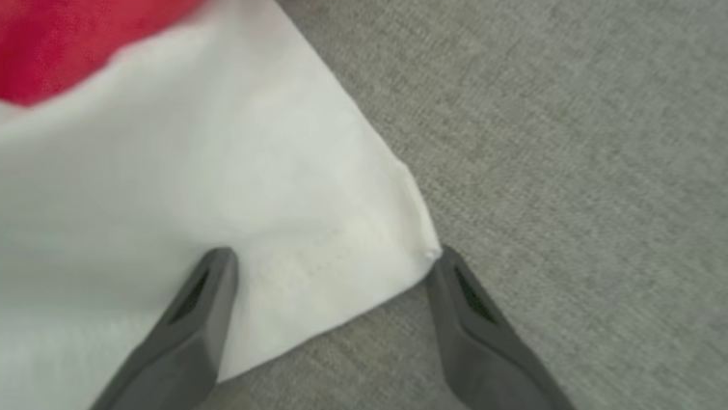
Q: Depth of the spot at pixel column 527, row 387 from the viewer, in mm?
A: The camera is 74 mm from the spot at pixel column 527, row 387.
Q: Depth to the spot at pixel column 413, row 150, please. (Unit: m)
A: 0.110 m, roughly.
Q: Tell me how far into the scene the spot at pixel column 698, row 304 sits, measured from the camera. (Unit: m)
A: I'd estimate 0.113 m.
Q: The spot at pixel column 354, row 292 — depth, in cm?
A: Close to 10.0 cm.
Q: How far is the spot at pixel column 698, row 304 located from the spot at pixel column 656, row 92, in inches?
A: Close to 2.0 in.
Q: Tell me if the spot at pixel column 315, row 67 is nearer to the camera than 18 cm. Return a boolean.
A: true
